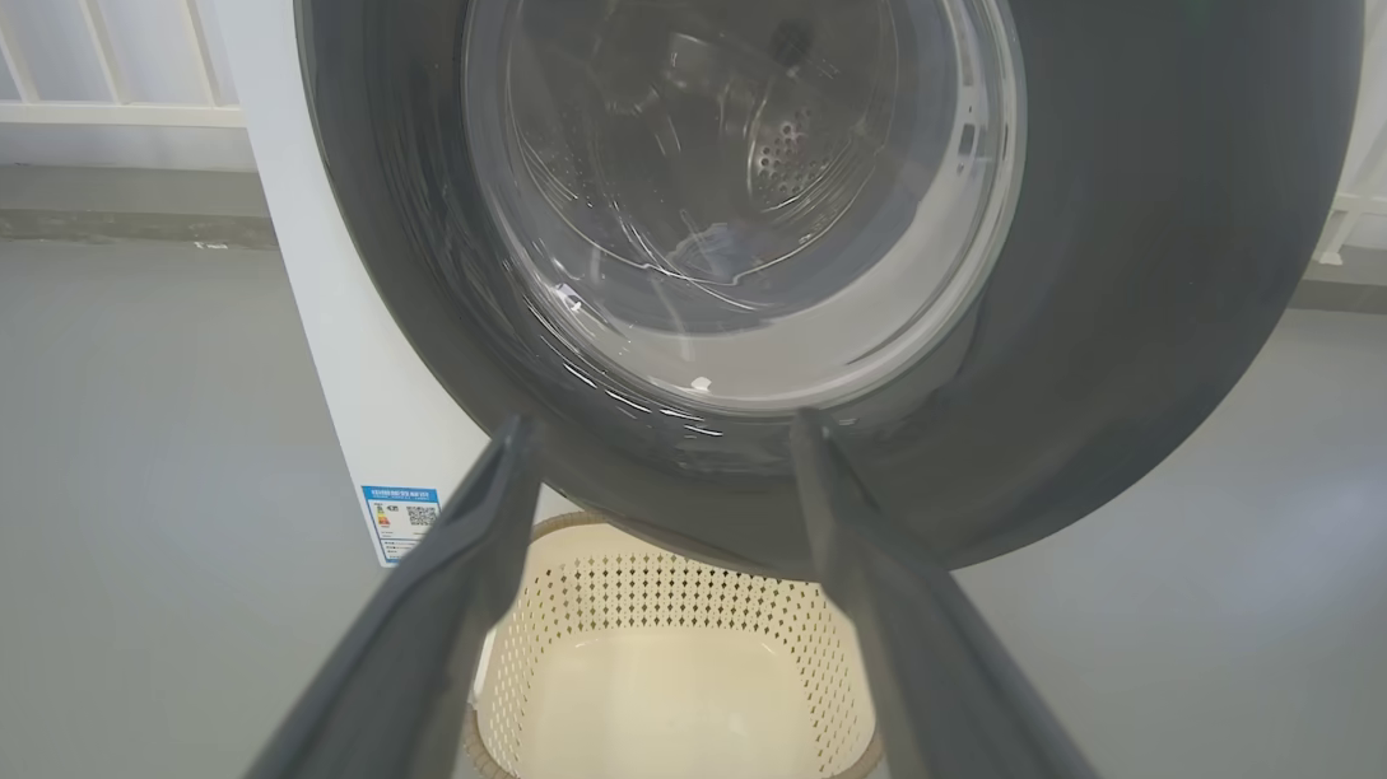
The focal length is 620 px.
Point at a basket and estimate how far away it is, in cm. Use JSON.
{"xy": [671, 681], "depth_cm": 53.4}
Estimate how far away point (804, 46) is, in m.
0.382
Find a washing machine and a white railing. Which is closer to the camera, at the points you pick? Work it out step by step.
Washing machine: pixel (740, 147), depth: about 42.4 cm
White railing: pixel (122, 112), depth: about 99.2 cm
Depths: 42.4 < 99.2
Closer: washing machine
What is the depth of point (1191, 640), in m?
0.588
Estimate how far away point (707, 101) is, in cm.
40.7
